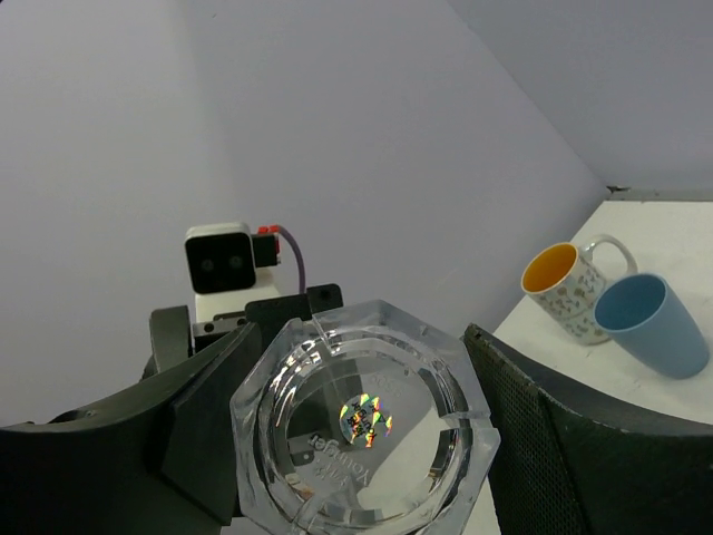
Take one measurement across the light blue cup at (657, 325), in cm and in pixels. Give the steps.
Actual size ~ 6.9 cm
Edges: (631, 352), (681, 302)
Apparent size = sqrt((681 - 631)**2 + (352 - 302)**2) = 71 px
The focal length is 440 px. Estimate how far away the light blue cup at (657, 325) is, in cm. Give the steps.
Distance from the camera = focal length * actual size / apparent size = 440 * 6.9 / 71 = 42.8 cm
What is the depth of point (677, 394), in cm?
45.6
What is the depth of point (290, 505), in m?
0.095
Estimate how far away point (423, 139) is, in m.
0.750
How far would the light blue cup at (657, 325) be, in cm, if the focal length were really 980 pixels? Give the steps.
Distance from the camera = focal length * actual size / apparent size = 980 * 6.9 / 71 = 95.2 cm
